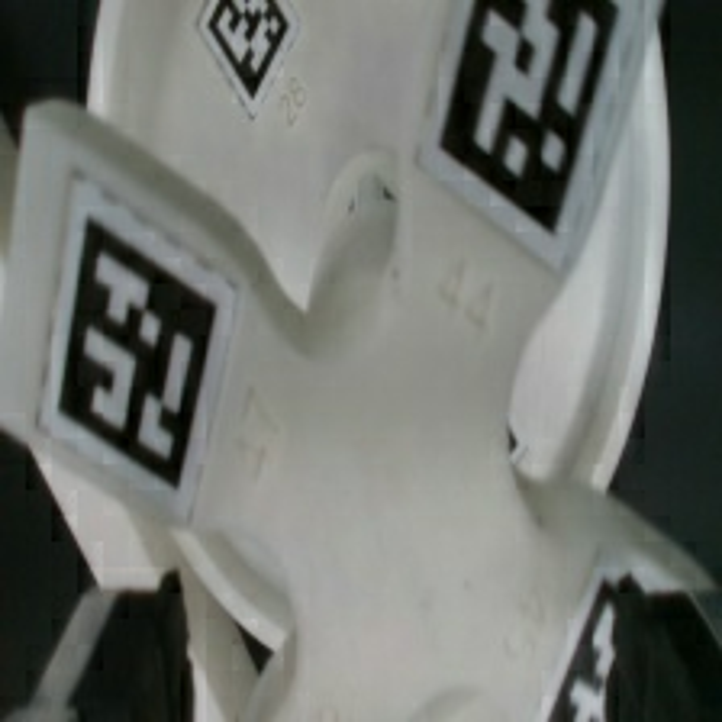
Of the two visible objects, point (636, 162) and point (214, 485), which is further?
point (636, 162)

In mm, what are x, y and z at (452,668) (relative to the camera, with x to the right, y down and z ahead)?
(16, 32, 92)

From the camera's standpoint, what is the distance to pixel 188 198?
7.9 centimetres

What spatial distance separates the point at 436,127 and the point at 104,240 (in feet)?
0.17

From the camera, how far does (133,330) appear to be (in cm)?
7.9

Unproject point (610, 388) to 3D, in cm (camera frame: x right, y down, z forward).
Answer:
(9.5, 0.7, 19.9)

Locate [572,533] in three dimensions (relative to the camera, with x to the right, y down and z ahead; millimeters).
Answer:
(36, 17, 88)

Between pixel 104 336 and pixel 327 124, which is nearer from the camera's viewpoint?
pixel 104 336

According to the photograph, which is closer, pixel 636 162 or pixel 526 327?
pixel 526 327

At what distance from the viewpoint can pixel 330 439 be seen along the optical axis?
0.08m

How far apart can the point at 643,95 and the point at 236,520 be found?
0.517 feet

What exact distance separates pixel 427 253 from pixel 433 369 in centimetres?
1.1

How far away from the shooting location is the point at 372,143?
0.19m

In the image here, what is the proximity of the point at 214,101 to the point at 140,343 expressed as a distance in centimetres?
11.8

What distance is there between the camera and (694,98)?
0.18m

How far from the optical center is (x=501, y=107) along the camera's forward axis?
74 mm

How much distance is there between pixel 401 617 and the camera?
89 millimetres

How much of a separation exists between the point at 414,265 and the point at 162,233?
1.49 inches

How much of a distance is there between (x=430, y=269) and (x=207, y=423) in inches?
1.50

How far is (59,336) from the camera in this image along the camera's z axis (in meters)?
0.08

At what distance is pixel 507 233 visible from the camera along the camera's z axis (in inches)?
3.04
